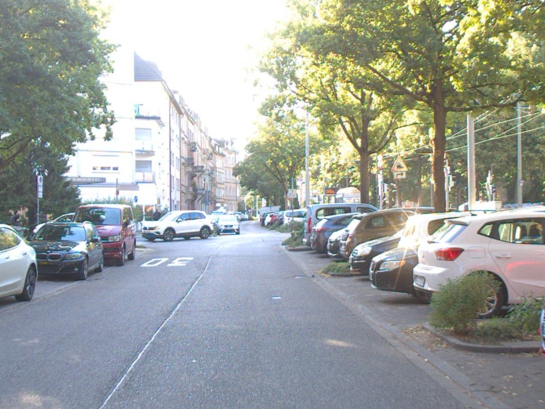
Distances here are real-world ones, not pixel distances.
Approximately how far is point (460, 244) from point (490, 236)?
1.41 feet

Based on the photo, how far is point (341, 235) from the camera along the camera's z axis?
26795 mm

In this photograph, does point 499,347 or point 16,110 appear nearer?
point 499,347

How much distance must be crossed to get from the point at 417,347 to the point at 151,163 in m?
71.9

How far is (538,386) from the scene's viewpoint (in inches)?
282

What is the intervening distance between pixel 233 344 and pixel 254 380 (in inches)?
80.1

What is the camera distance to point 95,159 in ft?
237

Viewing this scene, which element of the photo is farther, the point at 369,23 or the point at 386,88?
the point at 386,88

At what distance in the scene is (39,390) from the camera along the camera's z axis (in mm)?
7047

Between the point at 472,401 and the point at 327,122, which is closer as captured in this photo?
the point at 472,401

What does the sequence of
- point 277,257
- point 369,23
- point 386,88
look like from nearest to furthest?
point 369,23 < point 386,88 < point 277,257

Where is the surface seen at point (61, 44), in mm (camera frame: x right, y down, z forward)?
(-7104, -5148, 27689)

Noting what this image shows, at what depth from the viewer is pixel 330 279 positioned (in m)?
20.3

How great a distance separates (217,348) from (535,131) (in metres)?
61.9

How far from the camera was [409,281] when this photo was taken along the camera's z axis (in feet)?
46.2

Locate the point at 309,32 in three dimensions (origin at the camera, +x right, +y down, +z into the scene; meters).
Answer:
(0.88, -3.91, 19.75)

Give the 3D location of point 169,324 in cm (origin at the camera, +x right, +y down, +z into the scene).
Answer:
(-144, 159, 1144)

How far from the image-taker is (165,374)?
7767 millimetres

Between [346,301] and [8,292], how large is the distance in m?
6.07

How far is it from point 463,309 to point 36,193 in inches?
1854

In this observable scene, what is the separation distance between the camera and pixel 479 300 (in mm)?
9556

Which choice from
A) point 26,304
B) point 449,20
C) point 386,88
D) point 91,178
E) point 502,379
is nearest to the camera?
point 502,379

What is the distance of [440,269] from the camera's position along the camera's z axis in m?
11.7
